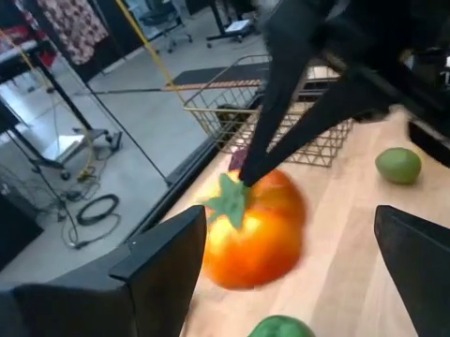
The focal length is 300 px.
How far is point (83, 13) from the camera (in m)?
4.371
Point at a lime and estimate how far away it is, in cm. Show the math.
Pixel: (397, 162)
Edges: (398, 148), (398, 183)
Apparent size = 183 − 148 = 35 px
Real size ≈ 4.9 cm
Depth = focal length × real size ÷ apparent size = 300 × 4.9 ÷ 35 = 42.0 cm
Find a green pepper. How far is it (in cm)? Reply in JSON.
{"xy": [285, 324], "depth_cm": 25.3}
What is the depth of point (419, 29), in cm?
12.1
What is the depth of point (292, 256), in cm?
15.7
